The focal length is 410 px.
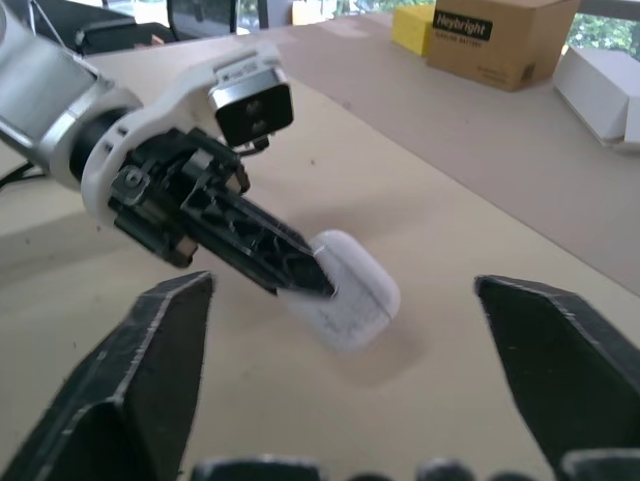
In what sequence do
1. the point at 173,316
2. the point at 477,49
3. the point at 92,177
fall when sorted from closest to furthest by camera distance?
1. the point at 173,316
2. the point at 92,177
3. the point at 477,49

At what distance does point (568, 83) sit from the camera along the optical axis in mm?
434

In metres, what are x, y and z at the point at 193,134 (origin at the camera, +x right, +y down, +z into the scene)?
(-0.056, -0.047, 0.181)

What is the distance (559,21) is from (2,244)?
22.96 inches

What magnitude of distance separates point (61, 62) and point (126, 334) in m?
0.18

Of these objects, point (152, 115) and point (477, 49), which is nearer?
point (152, 115)

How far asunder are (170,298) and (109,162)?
0.11 m

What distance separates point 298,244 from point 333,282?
22mm

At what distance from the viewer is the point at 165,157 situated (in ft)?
0.56

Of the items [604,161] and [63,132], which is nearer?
[63,132]

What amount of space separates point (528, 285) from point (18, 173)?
400 mm

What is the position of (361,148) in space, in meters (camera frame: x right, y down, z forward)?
(0.040, -0.085, 0.375)

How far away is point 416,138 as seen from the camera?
38.7 centimetres

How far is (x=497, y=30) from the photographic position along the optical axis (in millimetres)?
448

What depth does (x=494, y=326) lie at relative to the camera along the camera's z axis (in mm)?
94

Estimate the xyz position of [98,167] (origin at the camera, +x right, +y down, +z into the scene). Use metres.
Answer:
(-0.091, -0.030, 0.167)

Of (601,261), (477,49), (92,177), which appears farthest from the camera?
(477,49)

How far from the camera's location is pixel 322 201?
1.037 ft

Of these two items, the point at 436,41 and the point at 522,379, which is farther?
the point at 436,41

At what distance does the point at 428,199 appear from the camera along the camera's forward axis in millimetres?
312

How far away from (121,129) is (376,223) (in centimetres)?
17.8

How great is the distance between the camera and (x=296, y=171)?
35.1cm

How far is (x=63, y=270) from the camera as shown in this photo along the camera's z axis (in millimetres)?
271
